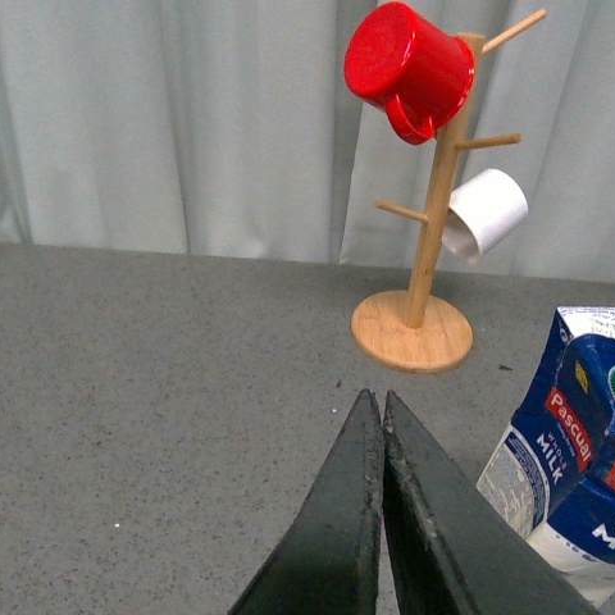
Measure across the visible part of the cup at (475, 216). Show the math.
Actual span ≈ 9.1 cm
Edges: (446, 246), (512, 180)
Span in the image = √((512 - 446)² + (246 - 180)²) = 93 px
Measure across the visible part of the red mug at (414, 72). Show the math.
Actual span ≈ 9.3 cm
Edges: (361, 22), (456, 112)
Span in the image = √((456 - 361)² + (112 - 22)²) = 131 px
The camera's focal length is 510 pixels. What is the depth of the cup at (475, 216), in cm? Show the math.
Depth = focal length · actual span / span in the image = 510 · 9.1 / 93 = 49.9 cm
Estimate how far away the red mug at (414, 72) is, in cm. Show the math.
Depth = focal length · actual span / span in the image = 510 · 9.3 / 131 = 36.2 cm
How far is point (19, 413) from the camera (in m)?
0.435
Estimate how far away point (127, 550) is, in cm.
34.4
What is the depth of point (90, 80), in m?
0.544
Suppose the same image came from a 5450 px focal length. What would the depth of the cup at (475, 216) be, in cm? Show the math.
Depth = focal length · actual span / span in the image = 5450 · 9.1 / 93 = 533.3 cm
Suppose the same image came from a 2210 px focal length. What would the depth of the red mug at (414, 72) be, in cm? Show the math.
Depth = focal length · actual span / span in the image = 2210 · 9.3 / 131 = 156.9 cm
